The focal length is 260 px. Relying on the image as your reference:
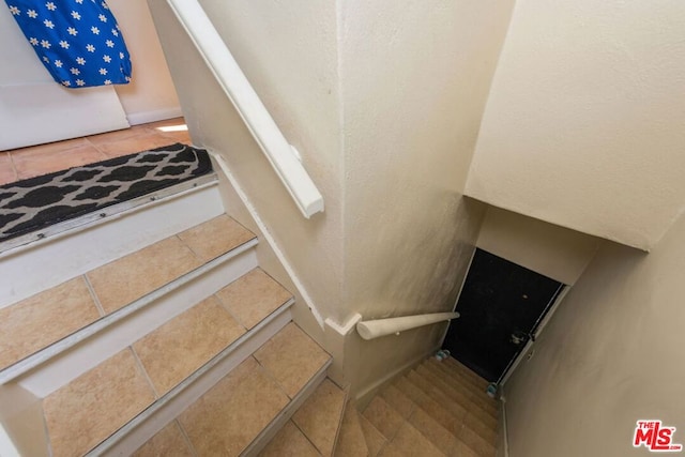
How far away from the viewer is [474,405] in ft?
7.18

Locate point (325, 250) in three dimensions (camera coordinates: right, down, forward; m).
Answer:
(-0.05, 0.07, 0.86)

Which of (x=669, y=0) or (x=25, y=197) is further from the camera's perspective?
(x=25, y=197)

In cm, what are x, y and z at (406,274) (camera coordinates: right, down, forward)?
(32, 23, 129)

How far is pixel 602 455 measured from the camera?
81 centimetres

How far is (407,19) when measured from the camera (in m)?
0.59

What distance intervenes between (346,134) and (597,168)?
3.50ft

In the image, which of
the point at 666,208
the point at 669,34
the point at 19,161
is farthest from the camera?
the point at 19,161

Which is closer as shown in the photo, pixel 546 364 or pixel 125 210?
pixel 125 210

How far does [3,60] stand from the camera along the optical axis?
151 cm

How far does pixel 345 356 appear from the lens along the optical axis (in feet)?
3.61

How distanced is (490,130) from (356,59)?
0.93 m

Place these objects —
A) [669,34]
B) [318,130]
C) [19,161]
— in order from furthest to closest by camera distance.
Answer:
[19,161], [669,34], [318,130]

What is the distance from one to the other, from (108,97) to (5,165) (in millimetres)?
780

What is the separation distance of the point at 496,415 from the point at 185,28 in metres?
3.03

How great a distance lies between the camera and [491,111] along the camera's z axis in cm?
114

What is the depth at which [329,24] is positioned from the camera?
490 millimetres

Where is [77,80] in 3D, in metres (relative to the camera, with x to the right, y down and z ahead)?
(-1.70, -0.95, 1.68)

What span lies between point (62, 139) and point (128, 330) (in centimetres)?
166

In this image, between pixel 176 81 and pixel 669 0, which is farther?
pixel 176 81

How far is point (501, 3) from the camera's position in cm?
87

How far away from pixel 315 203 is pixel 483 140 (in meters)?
0.99

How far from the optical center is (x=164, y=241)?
1150 mm
